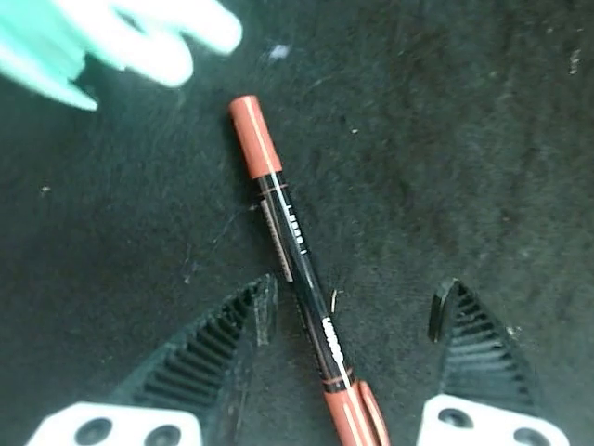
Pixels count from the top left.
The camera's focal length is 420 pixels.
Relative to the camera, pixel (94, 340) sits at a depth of 15.3 cm.
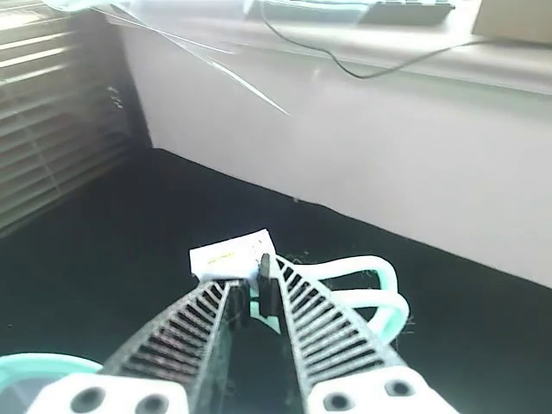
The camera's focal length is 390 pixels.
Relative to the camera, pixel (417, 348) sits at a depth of 45.6 cm.
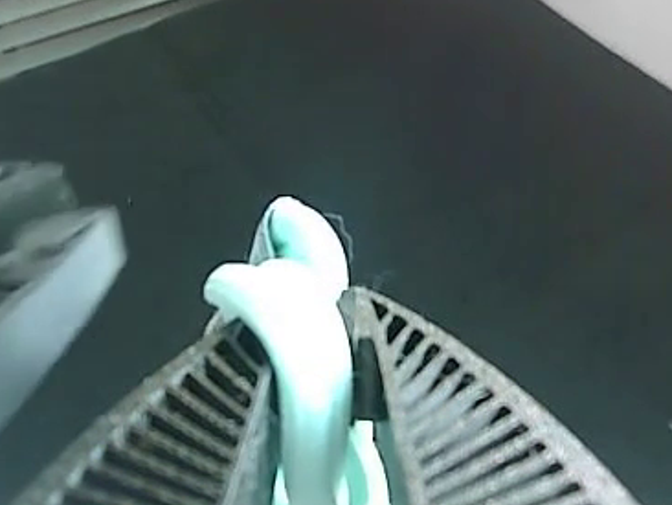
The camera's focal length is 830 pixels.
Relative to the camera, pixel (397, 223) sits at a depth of 49.7 cm.
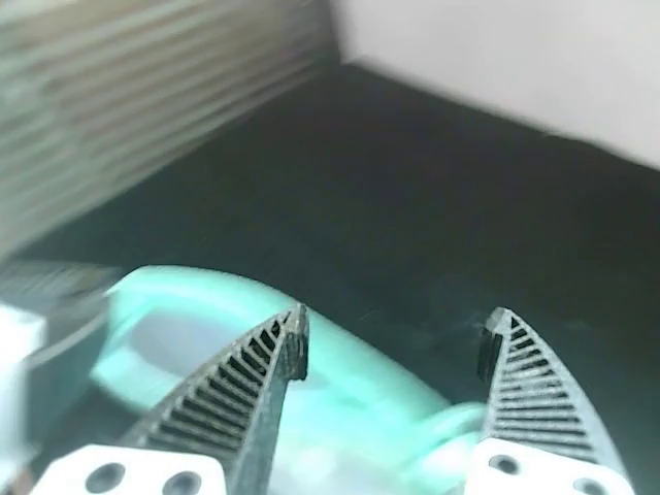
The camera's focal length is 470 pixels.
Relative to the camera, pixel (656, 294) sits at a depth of 37.6 cm.
